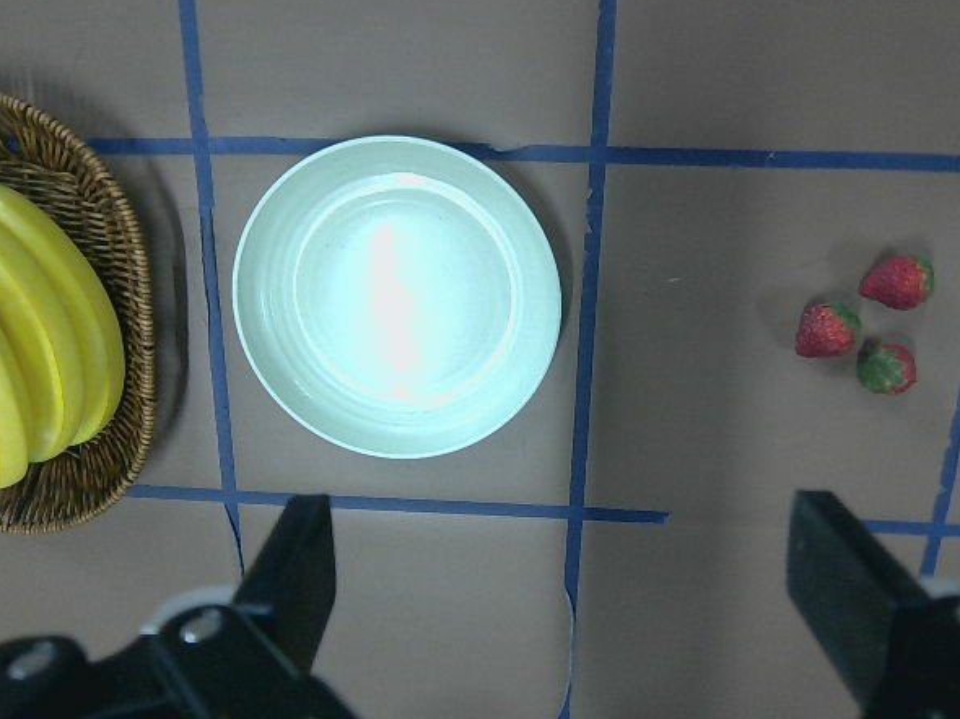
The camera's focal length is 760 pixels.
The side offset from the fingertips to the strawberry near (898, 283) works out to 206 mm right.
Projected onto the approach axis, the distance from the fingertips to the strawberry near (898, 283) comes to 283 mm.
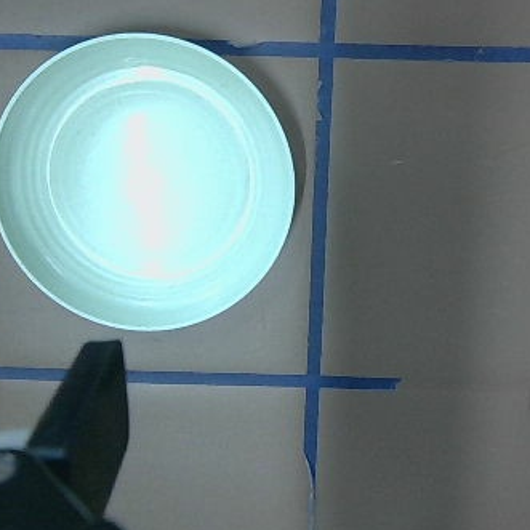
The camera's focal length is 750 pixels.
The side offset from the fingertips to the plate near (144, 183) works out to 120 mm left.
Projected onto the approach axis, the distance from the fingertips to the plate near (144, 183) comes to 339 mm.
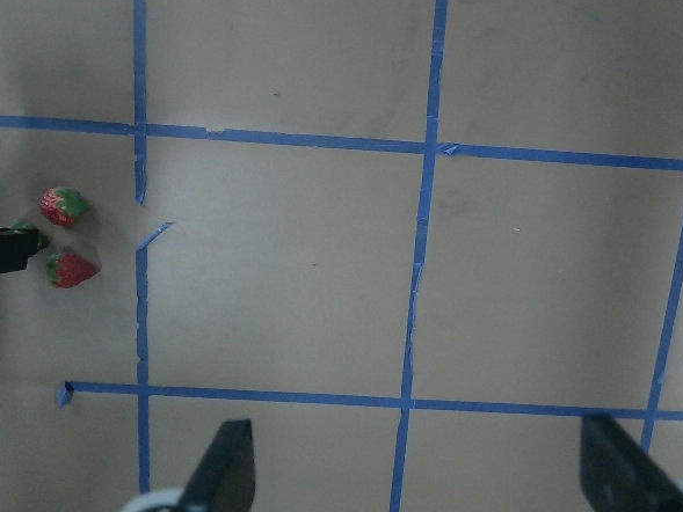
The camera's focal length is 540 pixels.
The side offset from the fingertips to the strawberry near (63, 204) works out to 262 mm left.
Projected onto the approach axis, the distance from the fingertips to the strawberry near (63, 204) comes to 273 mm.
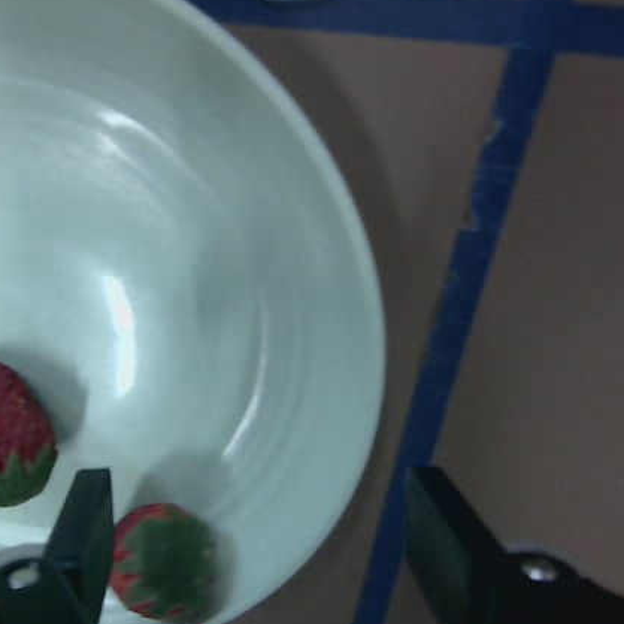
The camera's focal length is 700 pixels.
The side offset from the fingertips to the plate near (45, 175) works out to 53 mm left.
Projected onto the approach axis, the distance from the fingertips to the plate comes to 28 mm.
